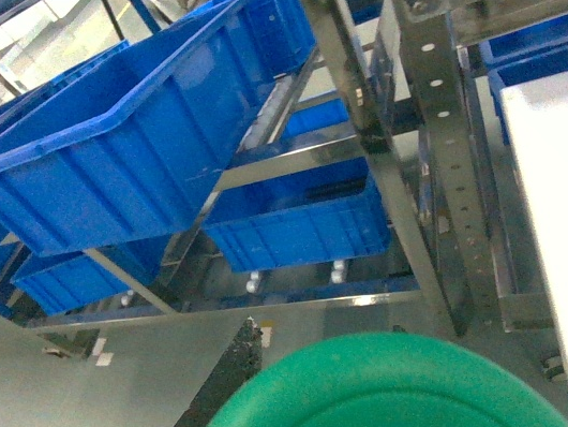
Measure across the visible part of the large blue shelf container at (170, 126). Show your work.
Actual size ≈ 52.2 cm
Edge pixels: (17, 234), (263, 62)
Size in the image = sqrt((263 - 17)^2 + (234 - 62)^2) = 300 px
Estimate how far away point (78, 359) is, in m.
1.68
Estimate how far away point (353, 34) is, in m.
0.51
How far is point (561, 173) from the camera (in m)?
0.35
